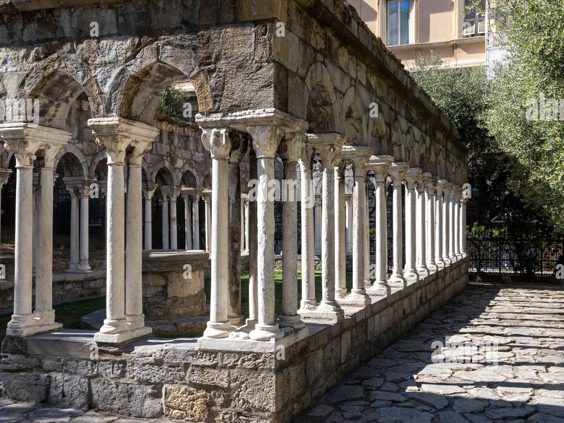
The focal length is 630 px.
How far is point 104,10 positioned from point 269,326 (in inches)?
120

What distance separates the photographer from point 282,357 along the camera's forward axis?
487 centimetres

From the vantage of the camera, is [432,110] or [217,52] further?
[432,110]

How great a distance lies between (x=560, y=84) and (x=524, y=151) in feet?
9.77

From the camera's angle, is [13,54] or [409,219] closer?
[13,54]

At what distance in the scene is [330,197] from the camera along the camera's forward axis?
7.05 meters

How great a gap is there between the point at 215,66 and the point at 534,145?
8.53m

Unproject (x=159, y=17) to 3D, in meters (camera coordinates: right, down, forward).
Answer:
(-1.02, -1.62, 5.26)

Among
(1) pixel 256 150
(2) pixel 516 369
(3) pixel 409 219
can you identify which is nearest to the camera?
(1) pixel 256 150

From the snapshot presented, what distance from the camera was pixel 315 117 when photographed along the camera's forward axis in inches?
259

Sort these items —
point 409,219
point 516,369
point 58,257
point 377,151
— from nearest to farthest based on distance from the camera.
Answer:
point 516,369 < point 377,151 < point 409,219 < point 58,257

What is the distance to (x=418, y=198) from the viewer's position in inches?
427

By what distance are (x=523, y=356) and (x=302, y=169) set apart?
363 centimetres

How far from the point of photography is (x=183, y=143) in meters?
16.1

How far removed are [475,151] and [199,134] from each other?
8233 mm

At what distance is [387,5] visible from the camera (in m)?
25.6

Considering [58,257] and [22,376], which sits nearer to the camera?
[22,376]

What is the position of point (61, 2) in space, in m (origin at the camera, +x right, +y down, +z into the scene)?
(-1.90, -1.80, 5.45)

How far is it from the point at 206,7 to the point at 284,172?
150cm

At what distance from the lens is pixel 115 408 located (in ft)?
17.1

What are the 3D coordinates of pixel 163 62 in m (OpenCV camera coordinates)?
(-0.98, -1.23, 5.22)

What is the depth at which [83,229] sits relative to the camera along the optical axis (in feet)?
43.7

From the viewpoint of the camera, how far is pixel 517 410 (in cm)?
541
